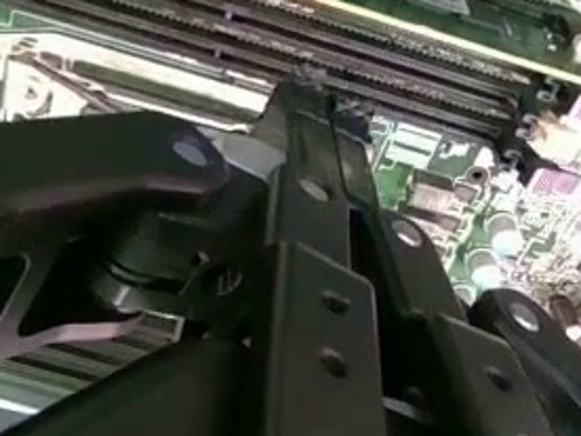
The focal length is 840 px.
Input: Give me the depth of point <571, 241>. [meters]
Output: 0.228 meters
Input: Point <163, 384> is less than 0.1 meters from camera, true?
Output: yep
